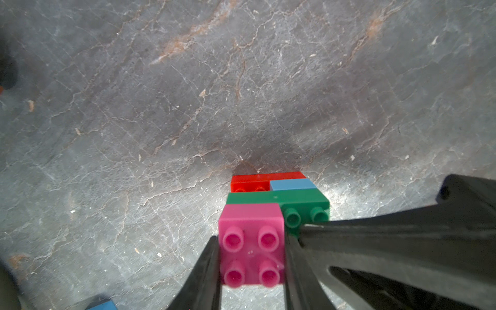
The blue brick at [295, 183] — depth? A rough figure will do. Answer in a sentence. The z-distance from the camera to the blue brick at [295, 183] is 5 inches.
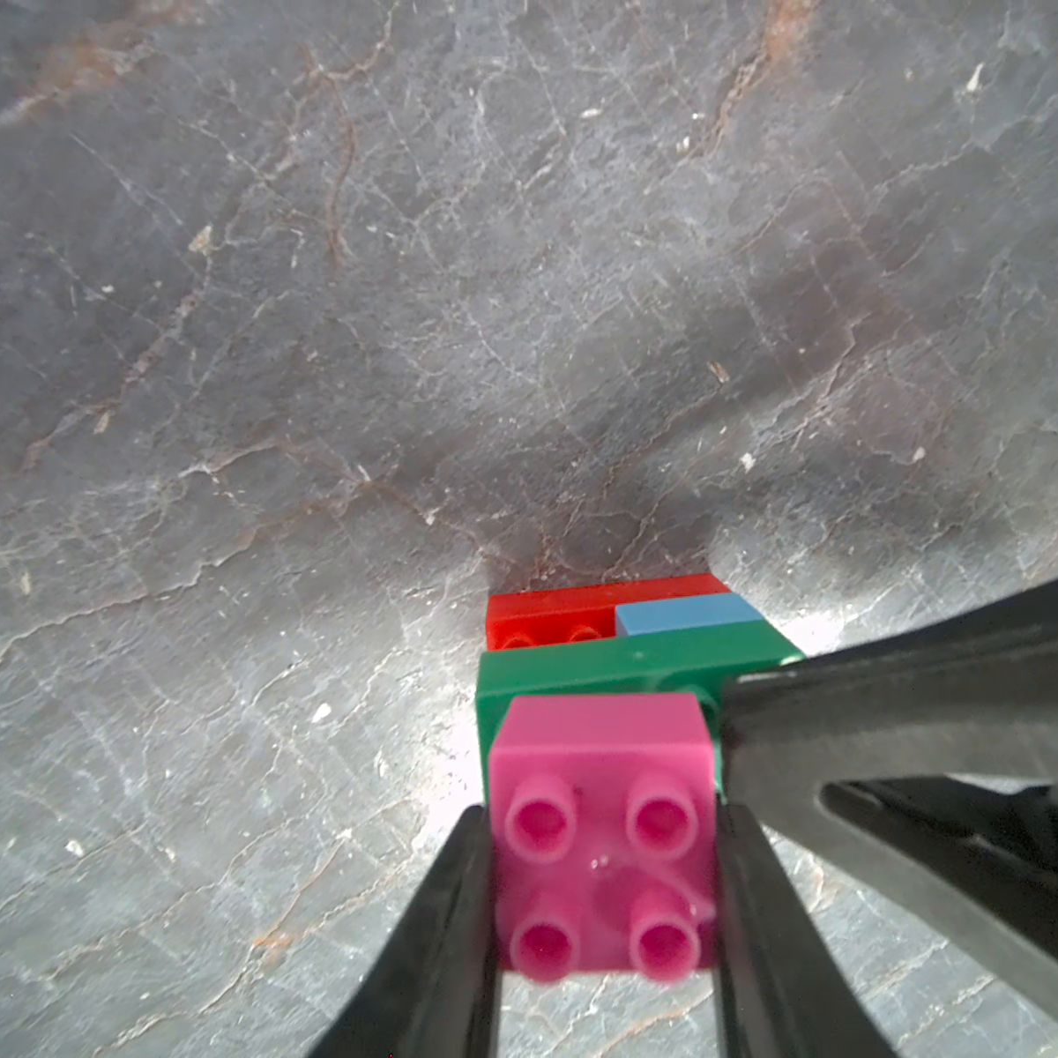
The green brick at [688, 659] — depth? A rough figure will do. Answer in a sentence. The z-distance from the camera to the green brick at [688, 659] is 4 inches.
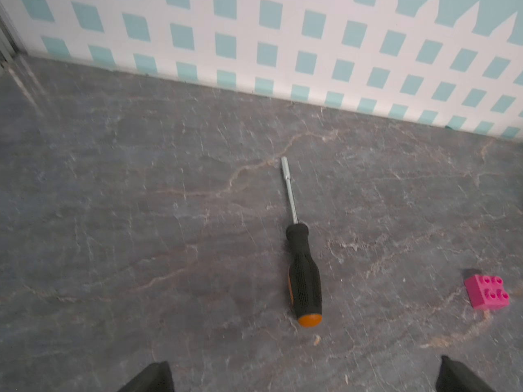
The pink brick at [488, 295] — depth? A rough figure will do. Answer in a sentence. The z-distance from the camera to the pink brick at [488, 295] is 12 inches.
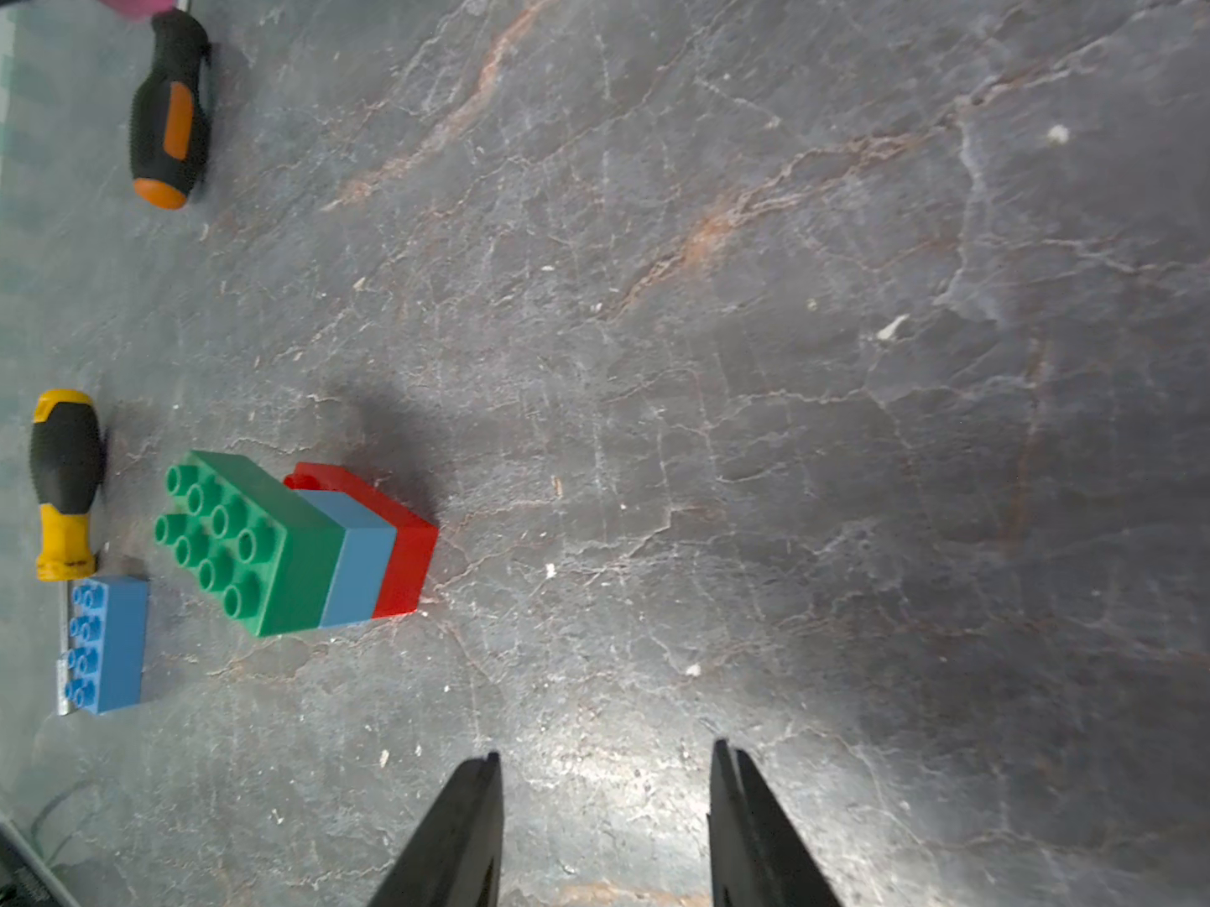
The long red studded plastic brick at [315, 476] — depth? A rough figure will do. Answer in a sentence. The z-distance from the camera to the long red studded plastic brick at [315, 476] is 8 inches.
